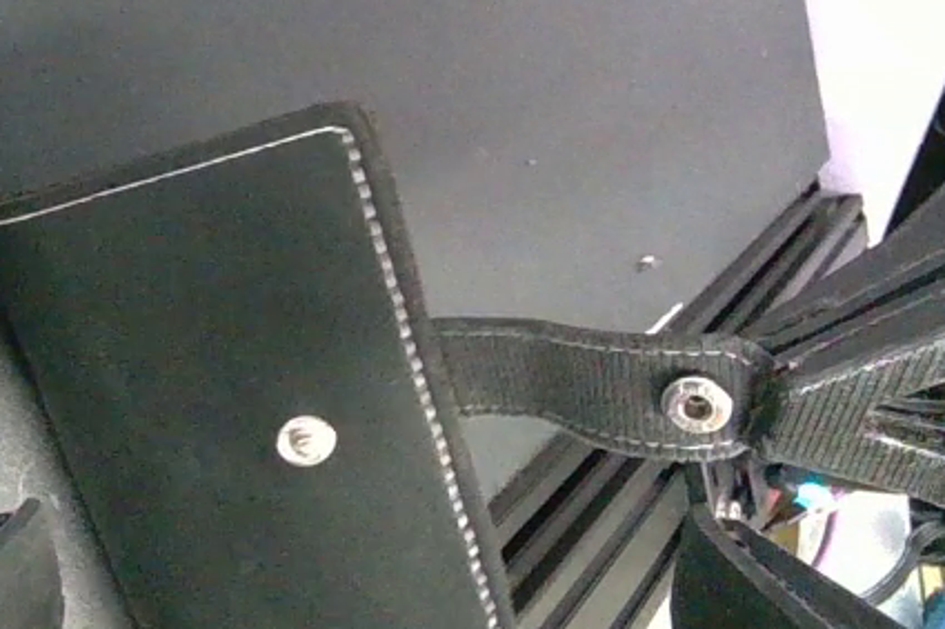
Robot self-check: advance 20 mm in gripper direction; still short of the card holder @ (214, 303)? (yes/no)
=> yes
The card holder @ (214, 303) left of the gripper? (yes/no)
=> yes
